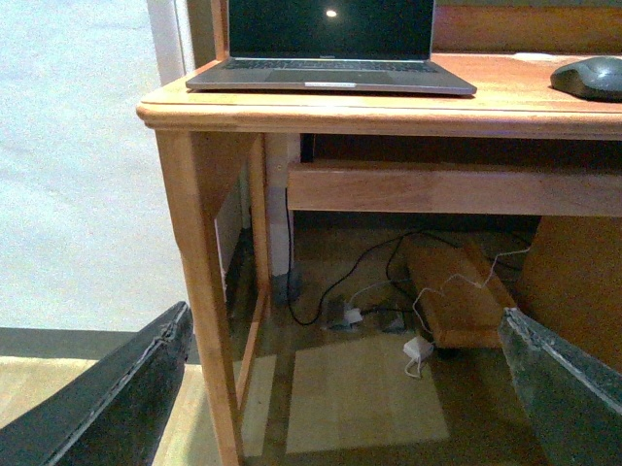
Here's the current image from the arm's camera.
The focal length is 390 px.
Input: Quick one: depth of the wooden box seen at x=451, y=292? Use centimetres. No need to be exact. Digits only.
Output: 115
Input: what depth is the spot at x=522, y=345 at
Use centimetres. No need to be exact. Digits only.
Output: 9
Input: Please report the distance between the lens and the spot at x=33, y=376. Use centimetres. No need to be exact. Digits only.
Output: 96
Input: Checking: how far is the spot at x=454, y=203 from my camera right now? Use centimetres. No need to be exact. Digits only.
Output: 39
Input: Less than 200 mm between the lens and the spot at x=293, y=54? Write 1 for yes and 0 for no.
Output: 0
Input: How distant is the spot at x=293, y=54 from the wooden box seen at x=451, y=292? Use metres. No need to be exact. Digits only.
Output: 0.85
